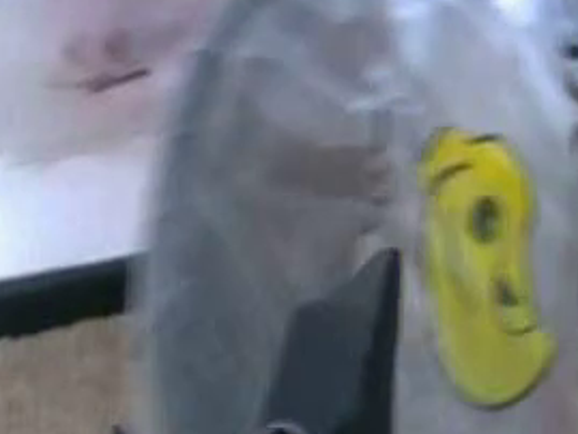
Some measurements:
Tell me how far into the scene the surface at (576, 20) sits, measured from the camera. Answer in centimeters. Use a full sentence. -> Along the camera's viewing axis, the surface at (576, 20) is 26.3 centimeters out.
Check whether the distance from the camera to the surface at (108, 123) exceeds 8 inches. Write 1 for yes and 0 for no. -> 1
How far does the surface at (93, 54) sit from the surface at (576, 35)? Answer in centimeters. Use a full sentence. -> The Euclidean distance from the surface at (576, 35) to the surface at (93, 54) measures 28.7 centimeters.
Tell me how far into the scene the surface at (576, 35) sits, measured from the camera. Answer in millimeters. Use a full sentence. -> The estimated depth of the surface at (576, 35) from the camera is 263 millimeters.
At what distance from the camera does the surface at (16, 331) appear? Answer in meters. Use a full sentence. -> The surface at (16, 331) sits 0.629 meters from the camera.
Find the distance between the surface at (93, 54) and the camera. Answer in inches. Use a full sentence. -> The distance between the lens and the surface at (93, 54) is 17.5 inches.
